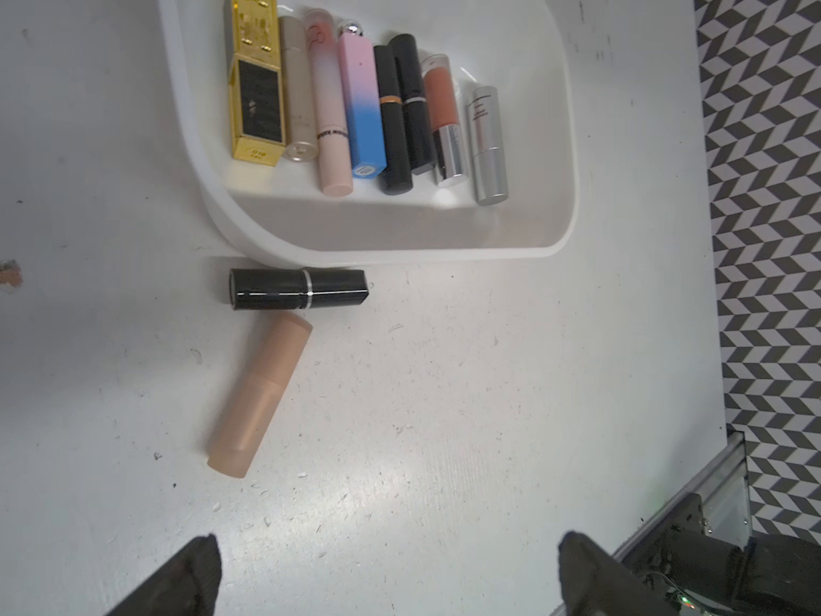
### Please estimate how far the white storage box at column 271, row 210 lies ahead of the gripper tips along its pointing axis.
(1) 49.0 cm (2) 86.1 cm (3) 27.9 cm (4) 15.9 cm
4

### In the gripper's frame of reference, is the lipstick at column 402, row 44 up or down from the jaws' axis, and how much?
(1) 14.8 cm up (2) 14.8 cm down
1

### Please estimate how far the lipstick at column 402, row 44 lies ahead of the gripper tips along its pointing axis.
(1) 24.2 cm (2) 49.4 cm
1

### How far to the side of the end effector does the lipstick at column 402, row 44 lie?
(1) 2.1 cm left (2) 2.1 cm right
2

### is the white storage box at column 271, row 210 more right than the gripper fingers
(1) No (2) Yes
1

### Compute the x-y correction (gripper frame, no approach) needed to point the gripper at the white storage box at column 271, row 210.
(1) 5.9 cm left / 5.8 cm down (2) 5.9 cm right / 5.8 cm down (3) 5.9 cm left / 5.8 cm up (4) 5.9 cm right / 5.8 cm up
3

